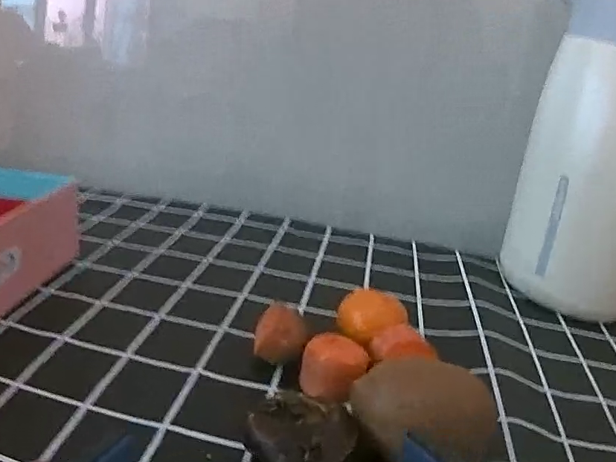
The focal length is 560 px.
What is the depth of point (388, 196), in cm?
49.0
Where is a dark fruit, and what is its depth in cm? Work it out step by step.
Location: (304, 440)
Edges: (246, 433), (354, 454)
Size in pixels = sqrt((354 - 246)^2 + (454 - 433)^2) = 110 px
Actual size: about 4.1 cm
Distance from the camera = focal length * actual size / size in pixels = 560 * 4.1 / 110 = 20.9 cm
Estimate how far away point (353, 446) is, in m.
0.201
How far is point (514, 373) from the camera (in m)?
0.293
